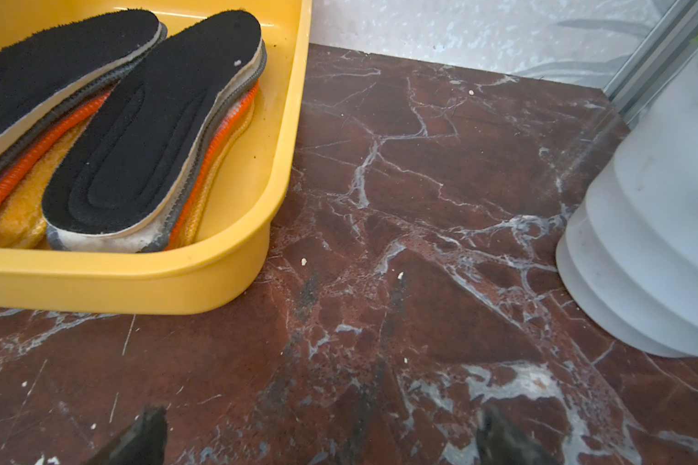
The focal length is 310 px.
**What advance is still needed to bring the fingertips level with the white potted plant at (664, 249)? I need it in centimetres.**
Roughly 6.3 centimetres ahead of the tips.

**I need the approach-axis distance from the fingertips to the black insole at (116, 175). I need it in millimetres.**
It's 104 millimetres.

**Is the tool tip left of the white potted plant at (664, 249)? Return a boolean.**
True

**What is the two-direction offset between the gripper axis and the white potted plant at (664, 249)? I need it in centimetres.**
You'd move 15.5 centimetres to the right and 2.4 centimetres up.

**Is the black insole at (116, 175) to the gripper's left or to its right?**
I'd say left.

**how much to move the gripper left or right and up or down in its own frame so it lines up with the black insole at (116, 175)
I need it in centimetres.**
The sideways and vertical offset from the gripper's axis to the black insole at (116, 175) is 11.2 centimetres to the left and 4.4 centimetres up.

